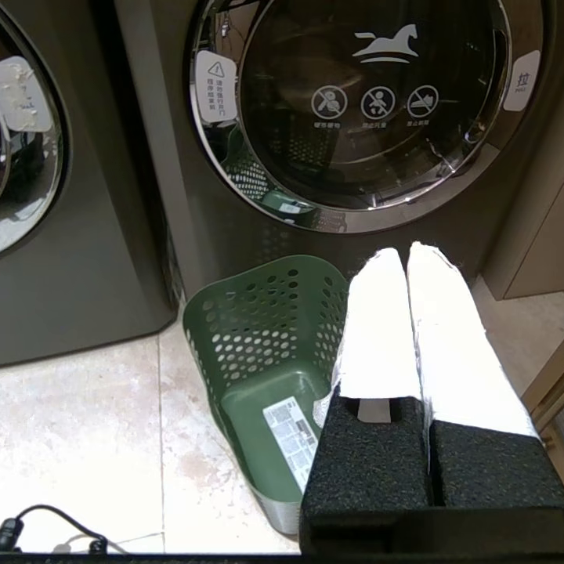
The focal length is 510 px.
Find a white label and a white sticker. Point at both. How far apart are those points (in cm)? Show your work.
White label: at (11, 77), depth ~ 61.8 cm
White sticker: at (213, 67), depth ~ 64.6 cm
Gap across the image ~ 24.2 cm
Depth gap = 64.6 - 61.8 = 2.8 cm
Distance = sqrt(gap across the image**2 + depth gap**2) = sqrt(24.2**2 + 2.8**2) = 24.4 cm
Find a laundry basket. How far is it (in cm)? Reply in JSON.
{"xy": [265, 318], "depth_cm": 93.4}
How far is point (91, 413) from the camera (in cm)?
96.7
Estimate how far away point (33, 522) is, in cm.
83.5
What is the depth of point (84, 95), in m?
0.67
